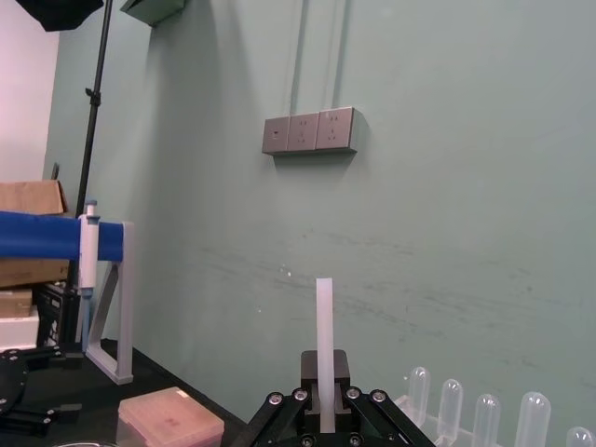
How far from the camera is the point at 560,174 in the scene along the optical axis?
55.6 centimetres

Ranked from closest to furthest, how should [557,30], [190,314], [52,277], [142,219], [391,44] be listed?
[557,30], [391,44], [190,314], [142,219], [52,277]

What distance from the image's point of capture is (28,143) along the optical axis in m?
2.34

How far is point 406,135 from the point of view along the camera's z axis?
2.384 ft

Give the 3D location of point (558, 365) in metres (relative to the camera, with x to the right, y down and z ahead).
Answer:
(0.379, 0.201, 0.536)

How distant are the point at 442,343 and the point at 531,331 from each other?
14.2cm

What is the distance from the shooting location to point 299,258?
0.88 m

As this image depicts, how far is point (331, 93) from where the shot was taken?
85.8 centimetres

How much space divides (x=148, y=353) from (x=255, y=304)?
0.58 meters

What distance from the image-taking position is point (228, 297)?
1.03 m

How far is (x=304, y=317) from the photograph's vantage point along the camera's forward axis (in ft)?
2.79

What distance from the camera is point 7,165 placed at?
89.84 inches

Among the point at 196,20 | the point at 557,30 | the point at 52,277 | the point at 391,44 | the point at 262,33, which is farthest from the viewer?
the point at 52,277

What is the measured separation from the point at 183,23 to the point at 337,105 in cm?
85.3

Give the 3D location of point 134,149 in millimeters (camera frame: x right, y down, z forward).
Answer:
(-687, -329, 1500)

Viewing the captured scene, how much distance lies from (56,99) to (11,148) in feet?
1.37

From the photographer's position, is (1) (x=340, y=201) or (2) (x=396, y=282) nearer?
(2) (x=396, y=282)

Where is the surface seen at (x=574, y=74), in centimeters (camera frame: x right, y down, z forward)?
(41.6, -23.6, 55.5)

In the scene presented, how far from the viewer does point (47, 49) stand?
2.37 m

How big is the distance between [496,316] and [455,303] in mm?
67

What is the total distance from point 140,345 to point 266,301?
0.68m

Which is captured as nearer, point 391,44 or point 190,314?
point 391,44

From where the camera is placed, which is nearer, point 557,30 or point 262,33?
point 557,30
